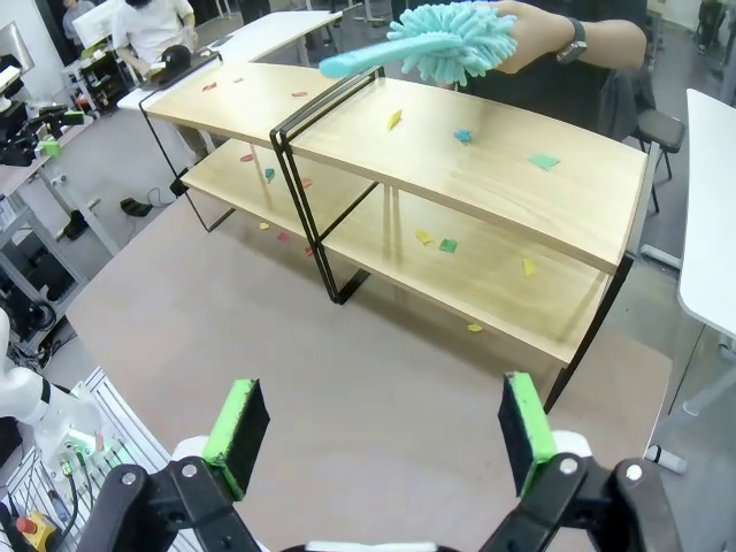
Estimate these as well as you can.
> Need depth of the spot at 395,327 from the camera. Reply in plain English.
From the viewpoint of this photo, the spot at 395,327 is 703 millimetres away.
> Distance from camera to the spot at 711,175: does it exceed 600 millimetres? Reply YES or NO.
YES.
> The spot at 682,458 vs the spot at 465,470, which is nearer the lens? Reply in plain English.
Between the spot at 465,470 and the spot at 682,458, the nearer to the camera turns out to be the spot at 465,470.
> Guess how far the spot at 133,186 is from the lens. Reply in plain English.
The distance between the camera and the spot at 133,186 comes out to 2733 millimetres.
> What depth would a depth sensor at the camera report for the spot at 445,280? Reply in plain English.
The depth of the spot at 445,280 is 550 millimetres.
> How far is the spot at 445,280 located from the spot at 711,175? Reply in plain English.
A straight line from the spot at 445,280 to the spot at 711,175 would be 912 millimetres long.
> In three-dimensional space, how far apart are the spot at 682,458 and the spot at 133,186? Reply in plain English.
The estimated distance from the spot at 133,186 to the spot at 682,458 is 3601 millimetres.
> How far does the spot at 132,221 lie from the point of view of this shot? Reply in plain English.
In camera coordinates, the spot at 132,221 has a depth of 2459 millimetres.
